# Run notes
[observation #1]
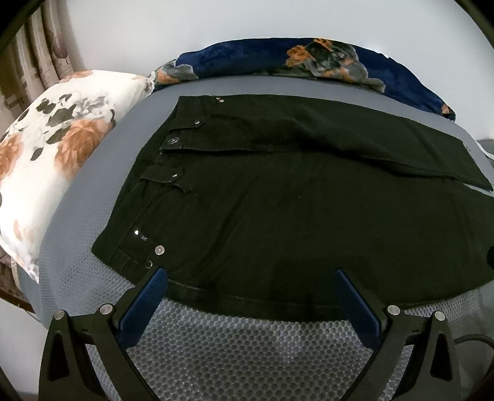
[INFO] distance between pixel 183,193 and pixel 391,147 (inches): 12.9
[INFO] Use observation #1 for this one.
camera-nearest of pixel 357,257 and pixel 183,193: pixel 357,257
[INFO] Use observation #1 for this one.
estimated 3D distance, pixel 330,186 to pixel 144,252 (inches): 8.7
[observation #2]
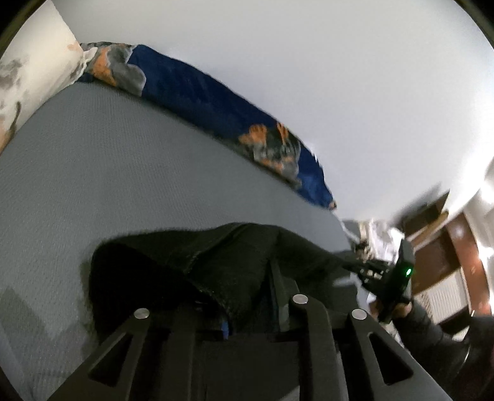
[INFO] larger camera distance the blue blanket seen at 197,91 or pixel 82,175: blue blanket seen at 197,91
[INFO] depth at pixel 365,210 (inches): 44.0
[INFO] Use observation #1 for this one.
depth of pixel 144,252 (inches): 7.2
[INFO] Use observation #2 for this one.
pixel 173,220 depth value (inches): 9.6
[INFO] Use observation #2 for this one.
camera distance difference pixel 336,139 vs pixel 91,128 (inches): 16.7
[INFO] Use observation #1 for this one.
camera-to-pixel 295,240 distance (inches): 7.1
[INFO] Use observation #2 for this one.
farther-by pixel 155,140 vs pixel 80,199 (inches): 5.5
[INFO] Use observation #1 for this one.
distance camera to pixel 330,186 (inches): 8.5
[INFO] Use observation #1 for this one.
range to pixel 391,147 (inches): 10.2
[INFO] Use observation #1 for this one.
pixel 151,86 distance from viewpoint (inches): 19.9
